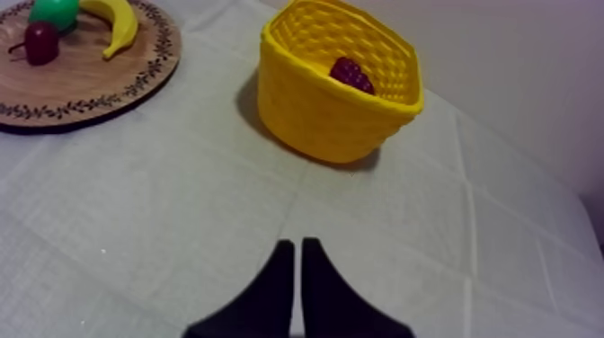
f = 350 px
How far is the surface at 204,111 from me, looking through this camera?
It's 14 inches away.
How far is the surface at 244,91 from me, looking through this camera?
Depth: 16 inches.
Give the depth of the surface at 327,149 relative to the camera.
14 inches from the camera.
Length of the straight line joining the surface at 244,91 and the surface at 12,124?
Close to 11 inches.
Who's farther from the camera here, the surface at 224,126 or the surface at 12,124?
The surface at 224,126 lies farther out.
